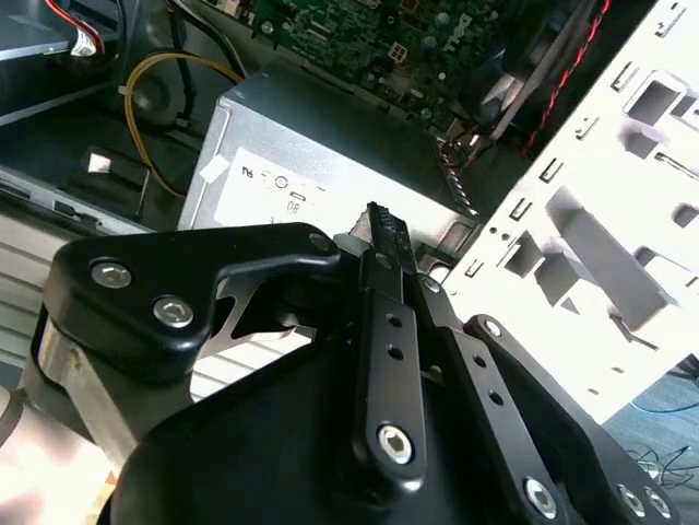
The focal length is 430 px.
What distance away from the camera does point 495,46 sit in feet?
0.850

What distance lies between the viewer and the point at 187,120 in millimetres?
351

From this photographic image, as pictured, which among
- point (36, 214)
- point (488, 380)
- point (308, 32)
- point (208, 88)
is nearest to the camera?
point (488, 380)

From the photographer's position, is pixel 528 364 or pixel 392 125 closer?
pixel 528 364

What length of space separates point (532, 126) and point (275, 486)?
188 millimetres

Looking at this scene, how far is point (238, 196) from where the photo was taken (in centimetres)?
22.0

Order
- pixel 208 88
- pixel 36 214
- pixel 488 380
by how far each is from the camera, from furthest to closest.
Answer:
pixel 208 88, pixel 36 214, pixel 488 380

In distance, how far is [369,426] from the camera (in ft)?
0.214

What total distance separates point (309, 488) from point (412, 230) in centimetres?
17.6

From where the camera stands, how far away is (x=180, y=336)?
7.2 cm

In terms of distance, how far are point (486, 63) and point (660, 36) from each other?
10.9 centimetres

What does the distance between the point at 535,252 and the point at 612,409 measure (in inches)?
11.32

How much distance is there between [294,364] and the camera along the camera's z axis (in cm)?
8.2

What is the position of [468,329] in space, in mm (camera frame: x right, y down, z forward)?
(33, 19, 119)

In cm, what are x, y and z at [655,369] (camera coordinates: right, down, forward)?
(34.5, 12.3, 48.0)

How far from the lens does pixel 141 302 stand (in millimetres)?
74

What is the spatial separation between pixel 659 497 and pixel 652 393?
1.994 meters

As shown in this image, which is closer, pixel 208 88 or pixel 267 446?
pixel 267 446

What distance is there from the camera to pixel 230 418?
65 mm

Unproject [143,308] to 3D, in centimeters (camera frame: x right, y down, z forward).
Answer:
(-3.5, 0.8, 7.3)

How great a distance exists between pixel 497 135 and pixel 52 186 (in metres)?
0.220

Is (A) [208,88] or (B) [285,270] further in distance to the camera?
(A) [208,88]

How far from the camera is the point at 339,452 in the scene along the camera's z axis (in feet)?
0.219
